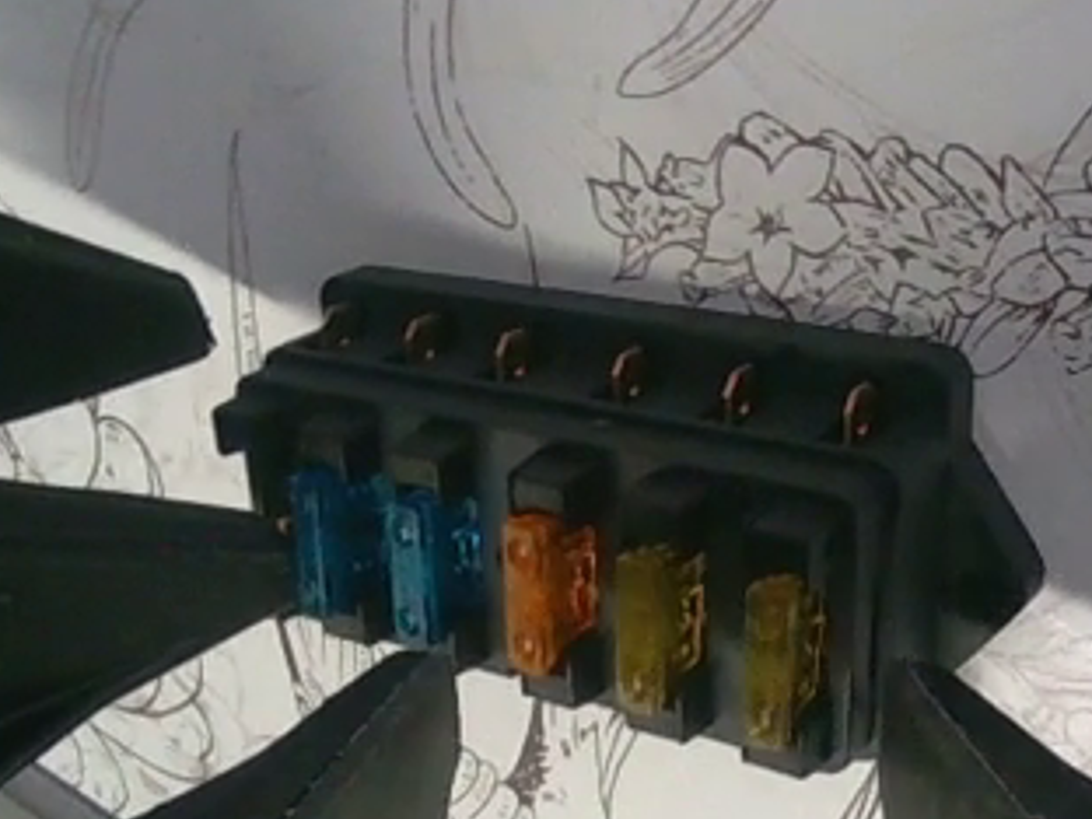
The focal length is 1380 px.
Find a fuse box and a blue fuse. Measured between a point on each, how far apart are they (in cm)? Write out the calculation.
Fuse box: at (680, 516), depth ≈ 15.0 cm
Blue fuse: at (337, 516), depth ≈ 17.4 cm
Gap in the image plane ≈ 4.4 cm
Depth gap = 17.4 - 15.0 = 2.4 cm
Total distance = √(gap in the image plane² + depth gap²) = √(4.4² + 2.4²) = 5.0 cm
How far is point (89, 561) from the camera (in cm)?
15.3
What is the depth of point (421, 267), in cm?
19.5
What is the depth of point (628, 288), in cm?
17.9
